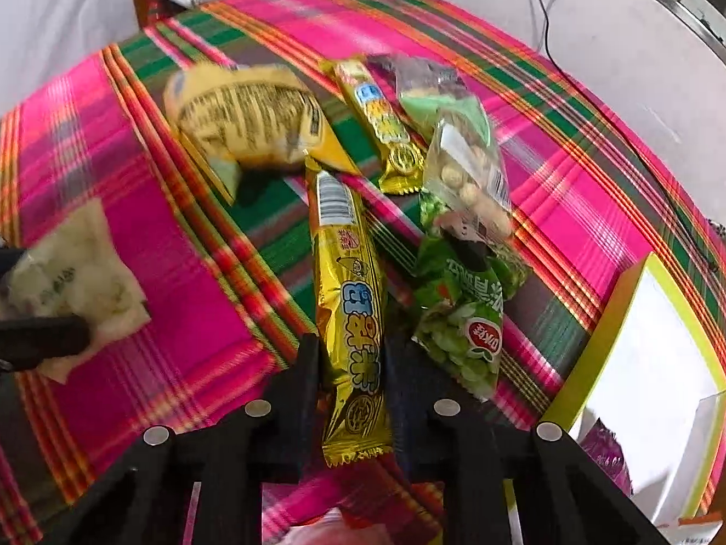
If the purple packet at (601, 445) stays put and the long gold snack bar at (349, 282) is nudged so they touch, which way is the long gold snack bar nudged, left or right, as the camera sees it?
right
Which border of the image, right or left, is farther from the purple packet at (601, 445)?
left
